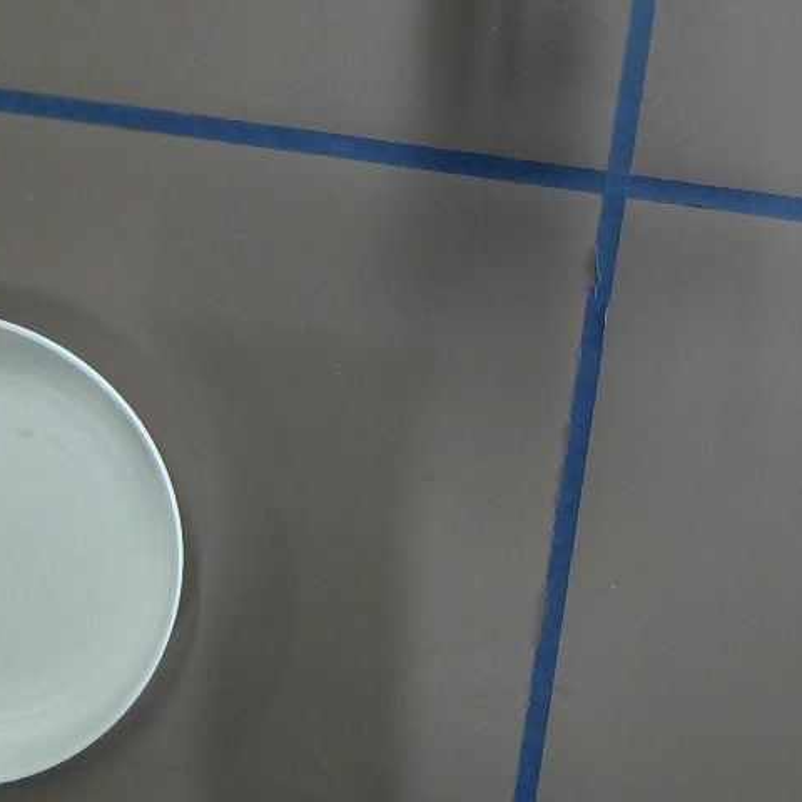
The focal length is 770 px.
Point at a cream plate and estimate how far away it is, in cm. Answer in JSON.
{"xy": [37, 553], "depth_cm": 34.7}
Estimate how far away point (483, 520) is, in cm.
34.6
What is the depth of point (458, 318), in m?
0.341
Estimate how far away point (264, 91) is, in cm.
33.6
